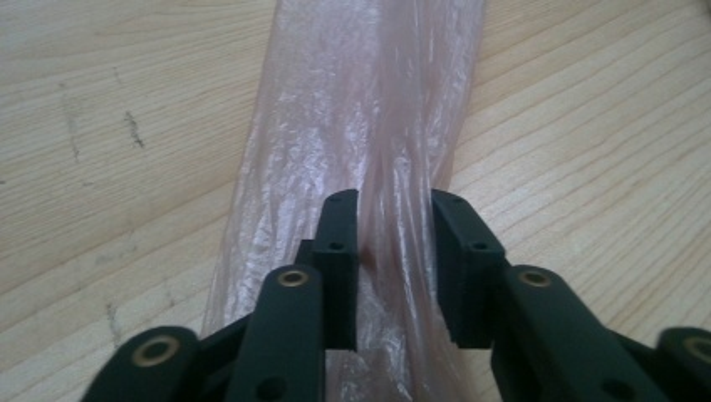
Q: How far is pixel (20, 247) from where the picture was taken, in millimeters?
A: 115 mm.
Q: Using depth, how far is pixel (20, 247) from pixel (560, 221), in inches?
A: 6.9 in.
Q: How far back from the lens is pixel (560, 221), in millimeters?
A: 119 mm.
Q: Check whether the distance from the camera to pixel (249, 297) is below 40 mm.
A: No.
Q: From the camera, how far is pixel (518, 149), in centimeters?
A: 13.2 cm.
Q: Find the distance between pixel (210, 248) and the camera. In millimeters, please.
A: 115 mm.
